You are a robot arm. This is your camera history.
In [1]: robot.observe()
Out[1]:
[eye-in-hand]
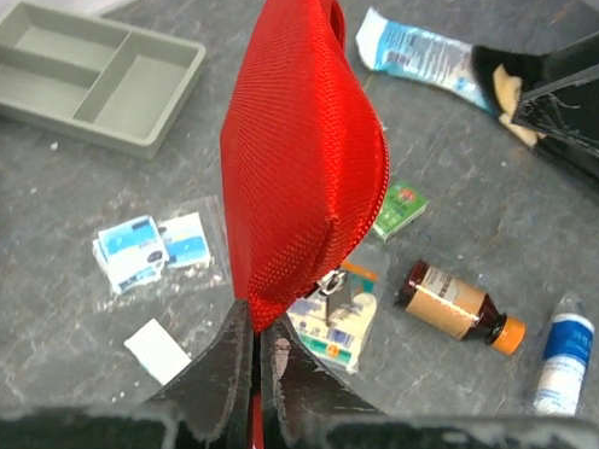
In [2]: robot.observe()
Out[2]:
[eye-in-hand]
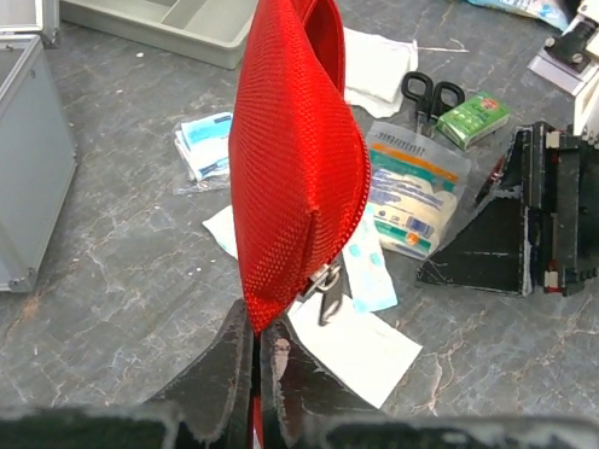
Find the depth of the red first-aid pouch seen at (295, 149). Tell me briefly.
Somewhere near 10.7 cm.

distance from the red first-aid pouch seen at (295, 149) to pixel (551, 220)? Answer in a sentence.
My estimate is 25.9 cm.

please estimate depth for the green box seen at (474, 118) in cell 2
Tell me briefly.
Depth: 48.3 cm.

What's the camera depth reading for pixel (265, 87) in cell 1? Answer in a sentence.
The depth is 13.2 cm.

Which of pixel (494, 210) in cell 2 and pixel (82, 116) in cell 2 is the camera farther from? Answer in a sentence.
It's pixel (82, 116) in cell 2.

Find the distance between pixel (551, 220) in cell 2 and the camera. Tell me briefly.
About 31.8 cm.

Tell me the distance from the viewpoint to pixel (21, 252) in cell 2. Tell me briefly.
Maybe 34.9 cm.

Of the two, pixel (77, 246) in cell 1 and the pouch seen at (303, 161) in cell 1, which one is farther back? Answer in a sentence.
The more distant is pixel (77, 246) in cell 1.

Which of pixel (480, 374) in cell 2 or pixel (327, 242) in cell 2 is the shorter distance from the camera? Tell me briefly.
Pixel (327, 242) in cell 2, it seems.

